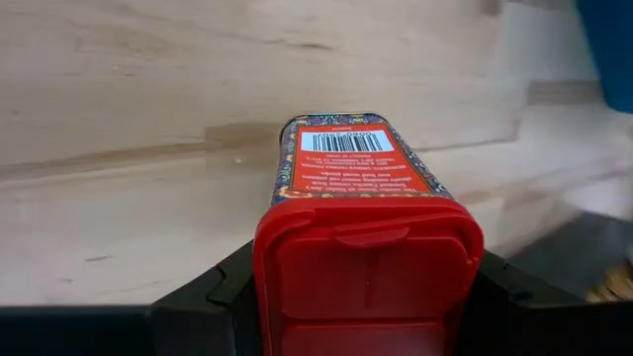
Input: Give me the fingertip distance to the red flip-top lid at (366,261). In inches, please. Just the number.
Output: 1.8
